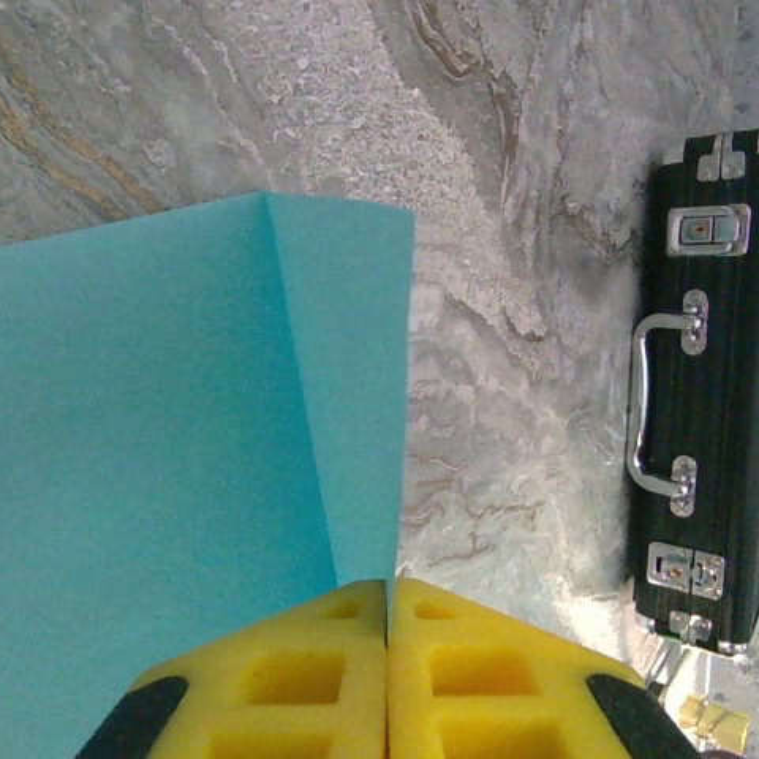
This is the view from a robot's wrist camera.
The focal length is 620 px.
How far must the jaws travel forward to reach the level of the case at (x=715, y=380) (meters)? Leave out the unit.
0.238
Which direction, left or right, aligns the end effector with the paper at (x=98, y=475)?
left
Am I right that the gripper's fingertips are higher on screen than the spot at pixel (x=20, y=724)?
yes
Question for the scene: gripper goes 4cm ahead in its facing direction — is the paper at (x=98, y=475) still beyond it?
no
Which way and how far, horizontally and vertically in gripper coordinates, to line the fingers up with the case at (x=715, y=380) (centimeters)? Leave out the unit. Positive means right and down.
+18.3, +7.4
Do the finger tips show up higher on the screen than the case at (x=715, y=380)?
no
